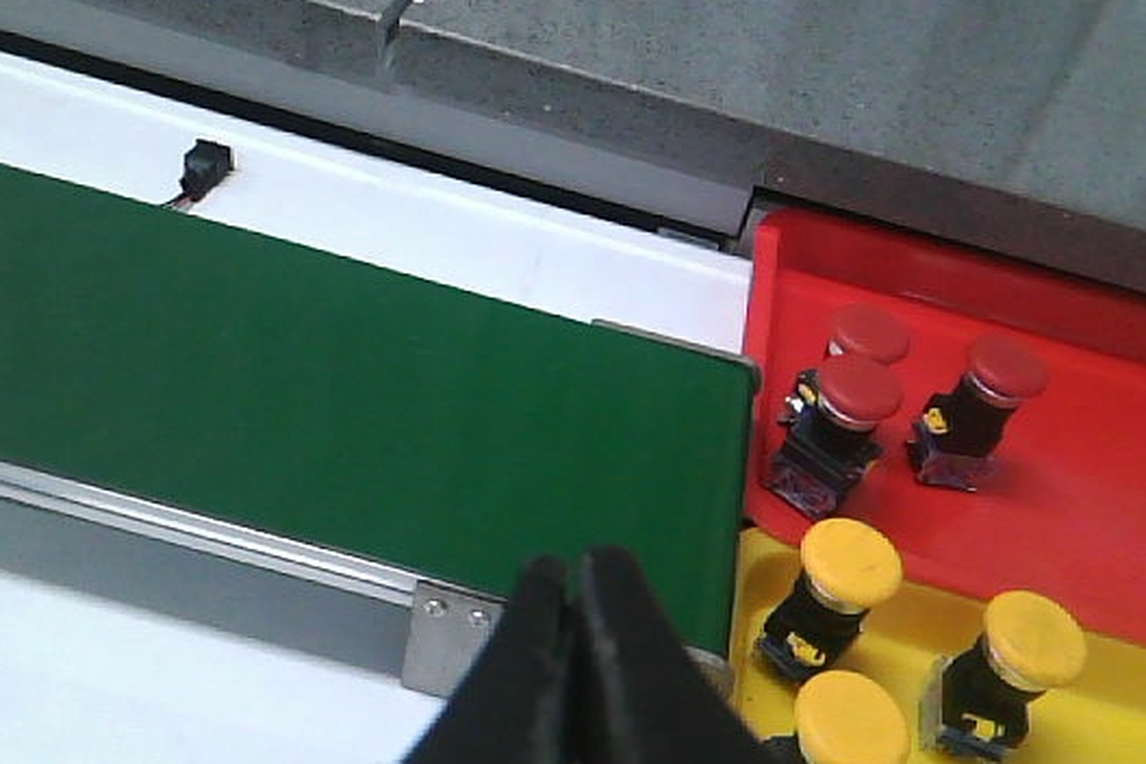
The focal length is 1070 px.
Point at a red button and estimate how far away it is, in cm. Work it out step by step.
Position in the image: (860, 387)
Endpoints: (818, 369), (898, 408)
Size in pixels = √((898 - 818)² + (408 - 369)²) = 89 px
Real size ≈ 3.7 cm
Distance = focal length × real size / size in pixels = 1070 × 3.7 / 89 = 44.5 cm
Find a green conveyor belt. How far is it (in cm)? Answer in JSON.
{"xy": [79, 333], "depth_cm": 41.8}
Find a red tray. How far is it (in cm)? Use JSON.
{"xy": [1125, 506], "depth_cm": 54.7}
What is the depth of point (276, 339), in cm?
43.2
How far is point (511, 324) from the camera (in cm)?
46.4
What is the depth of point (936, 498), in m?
0.528
